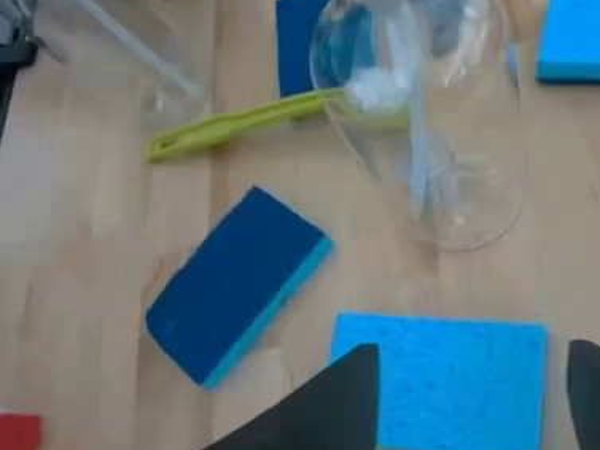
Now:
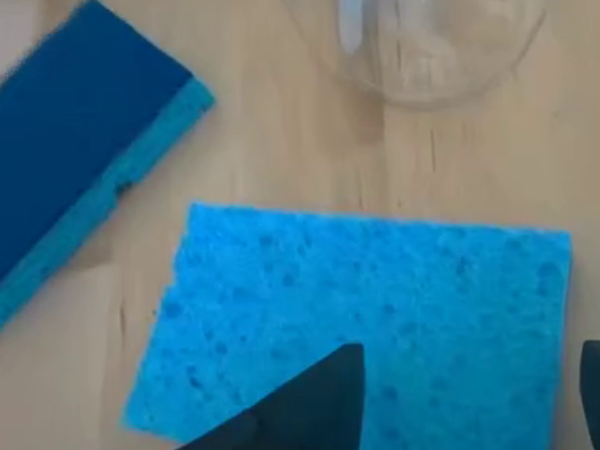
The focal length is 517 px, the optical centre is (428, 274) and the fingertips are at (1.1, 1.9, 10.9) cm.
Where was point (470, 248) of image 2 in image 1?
[492, 333]
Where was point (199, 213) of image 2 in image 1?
[342, 318]
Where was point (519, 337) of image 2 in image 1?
[520, 379]
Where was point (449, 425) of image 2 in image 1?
[488, 424]
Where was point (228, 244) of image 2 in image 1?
[361, 334]
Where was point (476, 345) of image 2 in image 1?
[499, 384]
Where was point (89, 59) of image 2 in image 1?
[260, 224]
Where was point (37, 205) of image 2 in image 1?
[238, 314]
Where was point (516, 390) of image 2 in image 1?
[521, 405]
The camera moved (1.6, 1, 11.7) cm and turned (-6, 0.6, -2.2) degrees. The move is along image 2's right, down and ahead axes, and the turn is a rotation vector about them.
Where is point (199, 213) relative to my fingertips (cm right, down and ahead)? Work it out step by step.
Same point in image 1: (342, 318)
Lens distortion: small
Without the rotation = (342, 318) rotated by (6, -0.6, 2.2) degrees = (336, 260)
Shift in x = 336 - 199 = 137 px
Pixels from centre = 336 - 428 = -92 px
Depth = (focal length × move right - pixels from centre × move ahead) / shift = (517 × 1.6 - (-92) × 11.7) / 137 = (827.2 - (-1076.4)) / 137 = 1903.6 / 137 = 13.9 cm
Right of the camera = (x - centre x) × depth / focal length = (199 - 428) × 13.9 / 517 = -6.2 cm
Down from the camera = (y - centre y) × depth / focal length = (213 - 274) × 13.9 / 517 = -1.6 cm
Offset = (right, down, depth) - fingertips = (-6.2, -1.6, 13.9) - (1.1, 1.9, 10.9) = (-7.3, -3.5, 3.0) cm
Would closing now pinch that exact spot? no
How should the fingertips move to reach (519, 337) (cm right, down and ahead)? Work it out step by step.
Same point in image 1: (520, 379)
Lens distortion: small
Without the rotation = (520, 379) rotated by (6, -0.6, 2.2) degrees = (510, 327)
Shift in y = 327 - 337 = -10 px
Pixels from centre = 327 - 274 = 53 px
Depth = (focal length × move down - pixels from centre × move ahead) / shift = (517 × 1 - 53 × 11.7) / (-10) = (517 - 620.1) / (-10) = -103.1 / (-10) = 10.3 cm
Right of the camera = (x - centre x) × depth / focal length = (519 - 428) × 10.3 / 517 = 1.8 cm
Down from the camera = (y - centre y) × depth / focal length = (337 - 274) × 10.3 / 517 = 1.3 cm
Offset = (right, down, depth) - fingertips = (1.8, 1.3, 10.3) - (1.1, 1.9, 10.9) = (0.7, -0.6, -0.6) cm
Would closing now pinch that exact spot? yes
